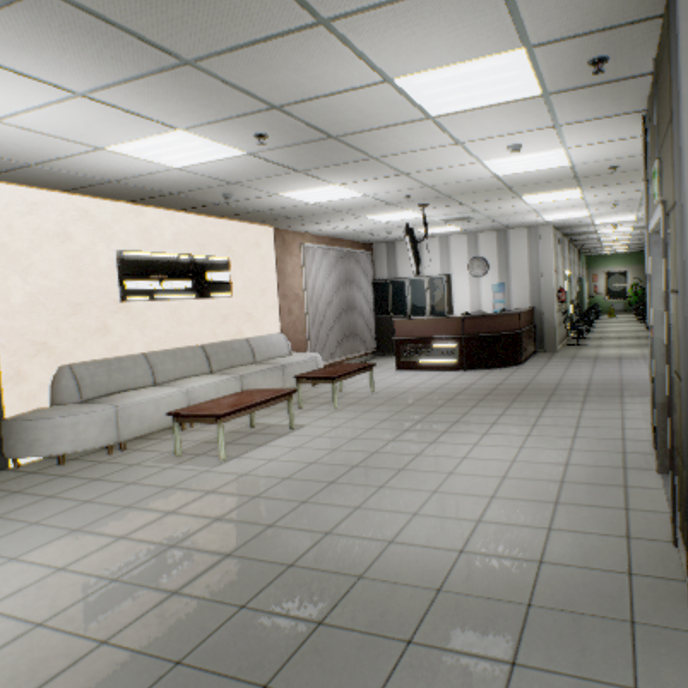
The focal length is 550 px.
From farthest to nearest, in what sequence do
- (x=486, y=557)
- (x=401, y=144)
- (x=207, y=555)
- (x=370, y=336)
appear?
(x=370, y=336) → (x=401, y=144) → (x=207, y=555) → (x=486, y=557)

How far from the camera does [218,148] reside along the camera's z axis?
18.1 feet

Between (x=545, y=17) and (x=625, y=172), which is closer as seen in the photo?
(x=545, y=17)

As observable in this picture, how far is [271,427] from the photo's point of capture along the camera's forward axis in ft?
25.3

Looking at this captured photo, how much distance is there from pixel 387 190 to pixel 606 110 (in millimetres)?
3720

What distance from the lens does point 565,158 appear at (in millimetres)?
6672

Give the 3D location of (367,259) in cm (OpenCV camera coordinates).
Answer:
(69, -240, 1528)

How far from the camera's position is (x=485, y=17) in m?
3.13

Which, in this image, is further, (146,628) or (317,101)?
(317,101)

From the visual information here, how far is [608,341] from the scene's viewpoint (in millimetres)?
15667

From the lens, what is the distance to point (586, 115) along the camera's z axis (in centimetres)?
502

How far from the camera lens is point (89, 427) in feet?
21.6

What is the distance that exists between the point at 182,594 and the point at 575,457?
380 cm

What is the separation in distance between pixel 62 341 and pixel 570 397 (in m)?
7.14

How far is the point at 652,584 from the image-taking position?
3001 mm

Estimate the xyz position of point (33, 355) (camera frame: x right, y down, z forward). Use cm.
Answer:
(-375, 12, 688)

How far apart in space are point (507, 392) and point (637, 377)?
2572 millimetres

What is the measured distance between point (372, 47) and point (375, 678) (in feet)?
11.6

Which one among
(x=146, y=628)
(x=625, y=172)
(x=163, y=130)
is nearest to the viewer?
(x=146, y=628)

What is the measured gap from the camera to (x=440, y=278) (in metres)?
14.6

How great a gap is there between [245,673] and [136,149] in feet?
15.5

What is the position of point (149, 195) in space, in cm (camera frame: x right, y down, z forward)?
(-265, -205, 766)

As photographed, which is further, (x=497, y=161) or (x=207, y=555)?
(x=497, y=161)
